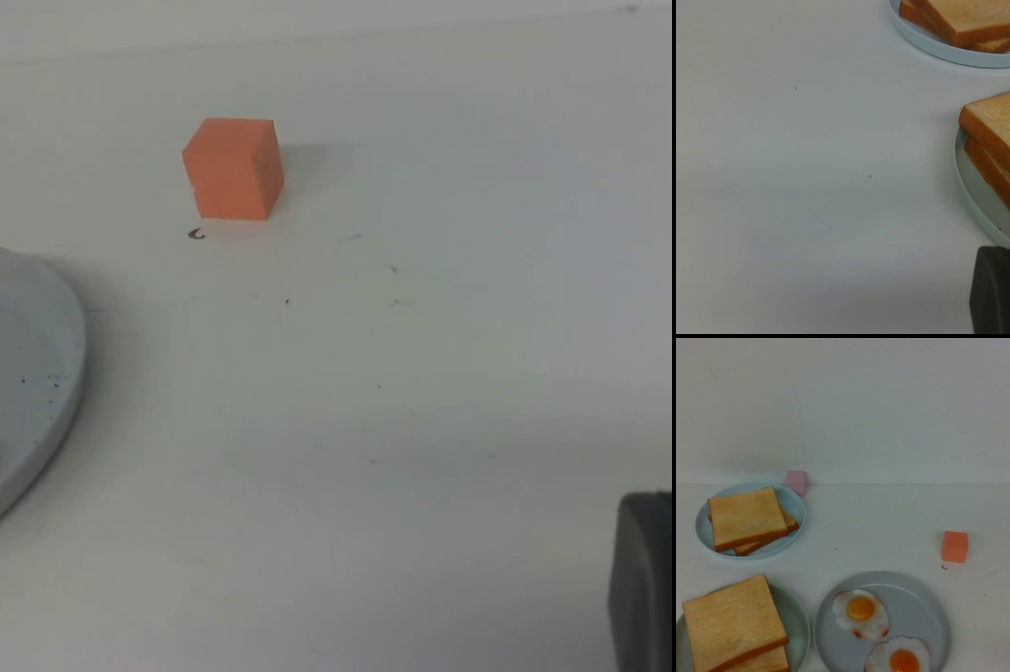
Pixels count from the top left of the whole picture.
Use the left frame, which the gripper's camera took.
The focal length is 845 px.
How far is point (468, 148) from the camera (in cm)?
43.7
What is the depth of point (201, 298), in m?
0.371
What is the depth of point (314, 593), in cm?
26.1
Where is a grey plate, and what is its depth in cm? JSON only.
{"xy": [20, 318], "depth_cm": 36.9}
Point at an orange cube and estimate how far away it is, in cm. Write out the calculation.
Location: (233, 168)
Endpoints: (232, 220), (234, 119)
Span in pixels = sqrt((234 - 232)^2 + (220 - 119)^2) = 101 px
Physical span: about 4.8 cm
Distance from the camera = focal length * physical span / span in pixels = 845 * 4.8 / 101 = 40.2 cm
